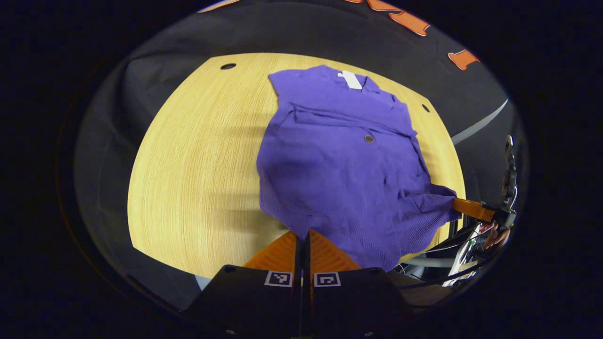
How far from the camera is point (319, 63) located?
0.415m

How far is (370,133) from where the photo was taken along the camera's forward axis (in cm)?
32.0

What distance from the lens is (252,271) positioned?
0.065 metres

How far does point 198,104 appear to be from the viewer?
273mm

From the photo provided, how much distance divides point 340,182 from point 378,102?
0.339 metres

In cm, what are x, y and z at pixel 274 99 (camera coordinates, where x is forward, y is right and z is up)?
(31.2, -6.2, 19.7)

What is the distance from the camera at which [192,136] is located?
24.5 cm

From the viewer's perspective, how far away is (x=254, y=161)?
254mm

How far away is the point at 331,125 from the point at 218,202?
11.22 inches

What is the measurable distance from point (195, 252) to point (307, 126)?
351mm

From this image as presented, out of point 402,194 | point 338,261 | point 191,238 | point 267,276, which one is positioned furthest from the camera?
point 402,194

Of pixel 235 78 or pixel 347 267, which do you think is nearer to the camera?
pixel 347 267

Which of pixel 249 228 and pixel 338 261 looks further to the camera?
pixel 249 228

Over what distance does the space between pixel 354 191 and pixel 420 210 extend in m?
0.180

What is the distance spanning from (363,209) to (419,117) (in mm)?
515

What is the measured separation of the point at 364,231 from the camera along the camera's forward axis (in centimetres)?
22.1

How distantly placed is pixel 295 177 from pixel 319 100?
0.758ft

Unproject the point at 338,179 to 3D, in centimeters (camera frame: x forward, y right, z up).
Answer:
(26.3, 6.7, -1.4)

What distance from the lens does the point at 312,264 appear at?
0.081 m

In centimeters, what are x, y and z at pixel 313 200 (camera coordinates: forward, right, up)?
(24.3, 2.1, -5.1)

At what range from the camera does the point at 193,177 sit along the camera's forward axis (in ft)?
0.725

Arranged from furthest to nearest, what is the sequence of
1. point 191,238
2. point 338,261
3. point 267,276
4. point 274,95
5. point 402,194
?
point 274,95 → point 402,194 → point 191,238 → point 338,261 → point 267,276

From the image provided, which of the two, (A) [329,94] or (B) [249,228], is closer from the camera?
(B) [249,228]
